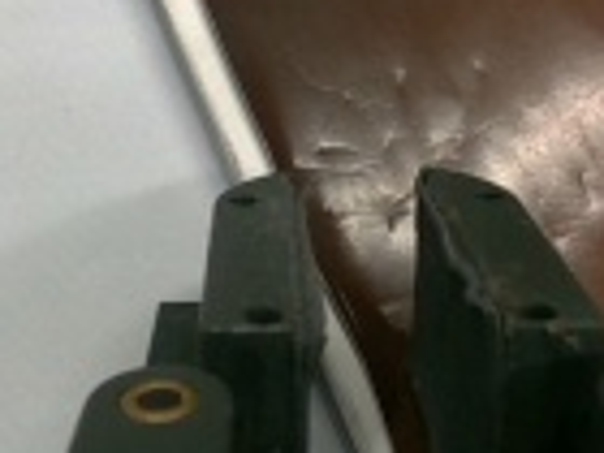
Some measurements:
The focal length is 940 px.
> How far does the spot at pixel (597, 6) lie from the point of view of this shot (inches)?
Somewhere near 5.6 inches.
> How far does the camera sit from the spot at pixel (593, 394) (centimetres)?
Approximately 7.1 centimetres.
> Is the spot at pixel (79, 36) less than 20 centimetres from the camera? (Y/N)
Y
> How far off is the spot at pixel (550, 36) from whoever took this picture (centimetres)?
It's about 13.6 centimetres away.
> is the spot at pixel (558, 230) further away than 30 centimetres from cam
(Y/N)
N
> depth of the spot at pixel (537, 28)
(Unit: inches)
I'd estimate 5.4 inches.
